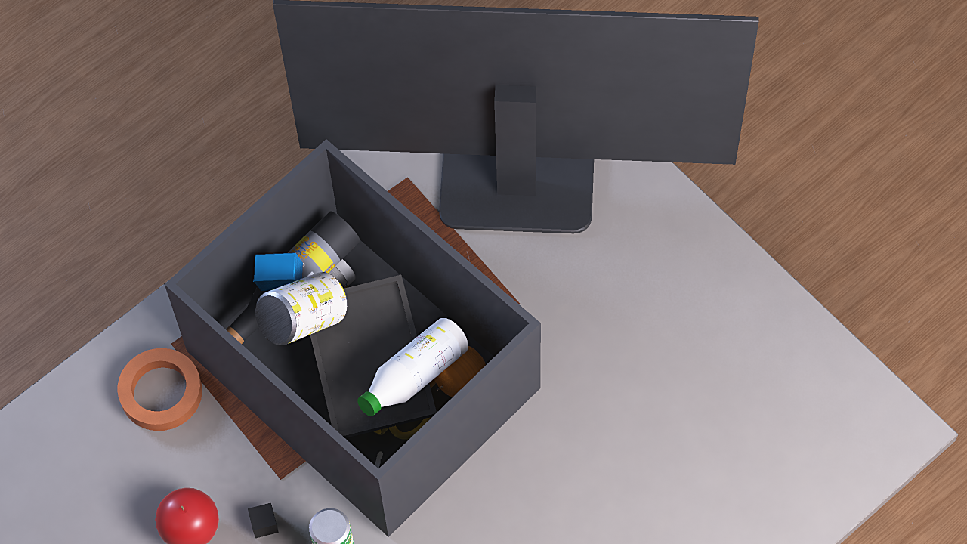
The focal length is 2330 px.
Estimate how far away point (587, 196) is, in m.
3.352
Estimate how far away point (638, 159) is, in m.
3.294
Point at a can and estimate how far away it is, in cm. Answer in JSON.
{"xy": [301, 308], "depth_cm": 307.4}
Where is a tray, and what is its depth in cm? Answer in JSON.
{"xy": [363, 353], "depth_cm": 316.8}
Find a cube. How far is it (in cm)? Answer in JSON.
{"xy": [263, 520], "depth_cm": 312.6}
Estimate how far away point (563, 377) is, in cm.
324.3
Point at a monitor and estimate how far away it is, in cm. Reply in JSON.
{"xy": [517, 97], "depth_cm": 311.4}
